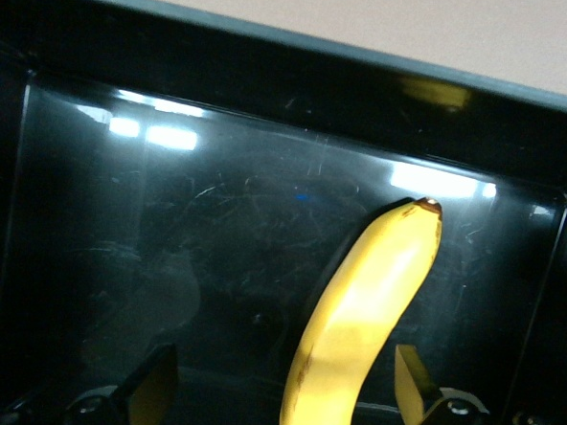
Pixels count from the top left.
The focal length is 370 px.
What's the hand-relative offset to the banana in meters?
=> 0.035 meters to the right / 0.020 meters up / 0.006 meters forward
